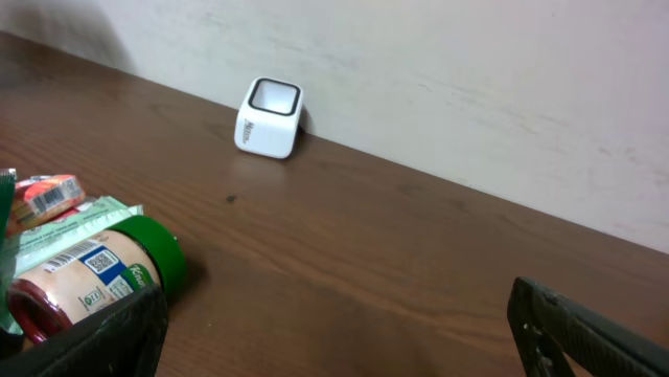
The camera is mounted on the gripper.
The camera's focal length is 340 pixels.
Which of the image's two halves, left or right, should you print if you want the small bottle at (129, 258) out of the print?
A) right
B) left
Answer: A
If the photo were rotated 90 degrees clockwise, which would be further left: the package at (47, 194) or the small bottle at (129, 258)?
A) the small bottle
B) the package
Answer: A
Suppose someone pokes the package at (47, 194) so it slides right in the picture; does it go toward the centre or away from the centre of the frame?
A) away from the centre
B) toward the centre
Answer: B
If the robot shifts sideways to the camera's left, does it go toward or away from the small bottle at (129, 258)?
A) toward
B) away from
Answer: A
